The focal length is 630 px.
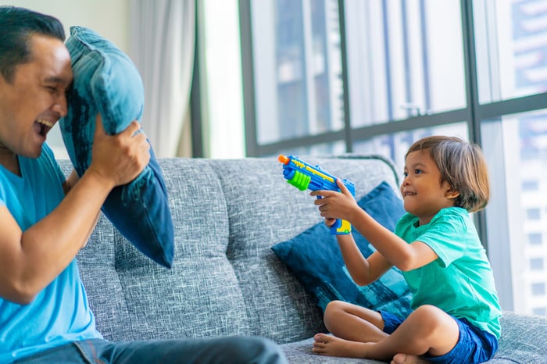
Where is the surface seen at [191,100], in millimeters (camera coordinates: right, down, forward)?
(-607, -607, 4691)

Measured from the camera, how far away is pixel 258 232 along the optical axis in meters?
1.87

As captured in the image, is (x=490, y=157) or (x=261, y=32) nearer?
(x=490, y=157)

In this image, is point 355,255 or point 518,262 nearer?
point 355,255

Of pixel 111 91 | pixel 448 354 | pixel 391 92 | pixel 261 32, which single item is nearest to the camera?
pixel 111 91

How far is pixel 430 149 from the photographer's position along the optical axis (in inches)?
66.9

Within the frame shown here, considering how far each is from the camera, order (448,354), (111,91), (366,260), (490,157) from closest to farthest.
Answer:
1. (111,91)
2. (448,354)
3. (366,260)
4. (490,157)

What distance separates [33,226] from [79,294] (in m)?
0.24

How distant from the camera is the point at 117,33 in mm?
4762

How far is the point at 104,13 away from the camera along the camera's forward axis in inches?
185

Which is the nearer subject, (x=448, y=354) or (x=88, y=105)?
(x=88, y=105)

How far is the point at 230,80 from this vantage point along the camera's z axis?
178 inches

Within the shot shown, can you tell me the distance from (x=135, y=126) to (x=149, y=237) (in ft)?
0.70

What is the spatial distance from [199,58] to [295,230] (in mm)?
2928

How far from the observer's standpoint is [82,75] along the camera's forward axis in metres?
1.07

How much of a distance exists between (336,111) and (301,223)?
2.07 metres

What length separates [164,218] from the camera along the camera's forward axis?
3.85 ft

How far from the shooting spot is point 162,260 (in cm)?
119

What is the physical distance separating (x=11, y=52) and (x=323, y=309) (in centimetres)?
113

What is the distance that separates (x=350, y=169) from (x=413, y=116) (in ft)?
3.81

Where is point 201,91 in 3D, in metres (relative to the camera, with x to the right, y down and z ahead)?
(-0.52, -0.66, 4.63)

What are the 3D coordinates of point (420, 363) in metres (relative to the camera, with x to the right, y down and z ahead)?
(0.34, 0.42, 1.46)

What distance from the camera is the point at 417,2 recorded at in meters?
3.33
